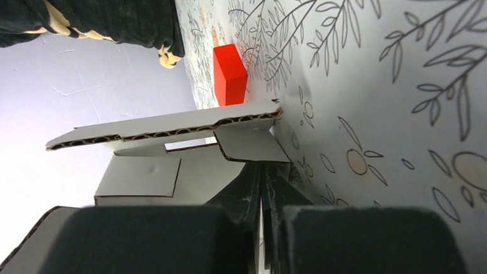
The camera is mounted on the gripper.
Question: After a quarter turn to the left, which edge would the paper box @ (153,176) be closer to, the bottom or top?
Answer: Bottom

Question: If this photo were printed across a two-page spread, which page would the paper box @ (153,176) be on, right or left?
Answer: Left

